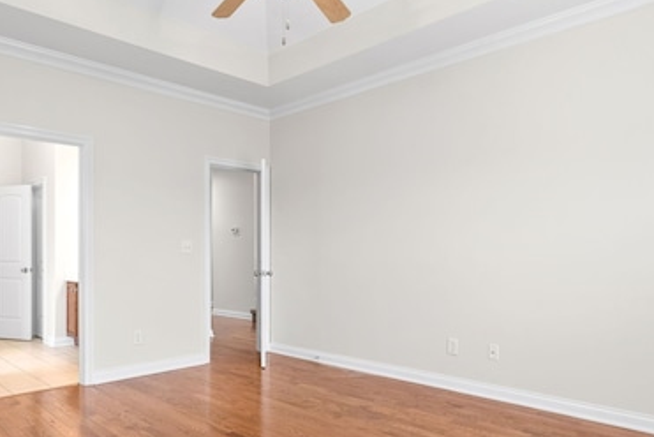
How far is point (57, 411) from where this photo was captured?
3.30 meters

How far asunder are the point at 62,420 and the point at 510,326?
134 inches

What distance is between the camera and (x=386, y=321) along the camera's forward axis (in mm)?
4774

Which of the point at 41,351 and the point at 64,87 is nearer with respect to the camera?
the point at 64,87

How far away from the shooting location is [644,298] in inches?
141

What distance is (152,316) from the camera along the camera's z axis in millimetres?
4549

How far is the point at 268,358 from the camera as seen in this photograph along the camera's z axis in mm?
5307

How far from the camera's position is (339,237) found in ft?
17.0

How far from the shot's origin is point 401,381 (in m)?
4.57

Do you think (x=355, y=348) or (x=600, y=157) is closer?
(x=600, y=157)

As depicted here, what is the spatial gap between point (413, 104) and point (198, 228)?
2.37 m

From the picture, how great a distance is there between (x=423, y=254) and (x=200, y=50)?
2.68 m

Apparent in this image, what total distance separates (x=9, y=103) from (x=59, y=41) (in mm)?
621

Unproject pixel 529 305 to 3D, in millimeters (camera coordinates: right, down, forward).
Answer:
(1485, 673, 4016)

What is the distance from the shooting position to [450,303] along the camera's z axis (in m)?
4.41

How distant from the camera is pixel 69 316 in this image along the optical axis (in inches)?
221

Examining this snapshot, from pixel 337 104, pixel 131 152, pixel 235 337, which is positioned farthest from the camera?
pixel 235 337

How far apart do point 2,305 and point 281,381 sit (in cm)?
396

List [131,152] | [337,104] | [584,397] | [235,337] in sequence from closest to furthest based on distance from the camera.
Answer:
[584,397]
[131,152]
[337,104]
[235,337]

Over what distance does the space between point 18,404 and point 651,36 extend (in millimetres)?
5070

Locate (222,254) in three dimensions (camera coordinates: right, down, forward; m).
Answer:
(-1.86, 0.65, 8.62)

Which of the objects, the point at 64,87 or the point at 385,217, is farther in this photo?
the point at 385,217

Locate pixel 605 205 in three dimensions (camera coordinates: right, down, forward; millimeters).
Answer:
(1837, -70, 3744)
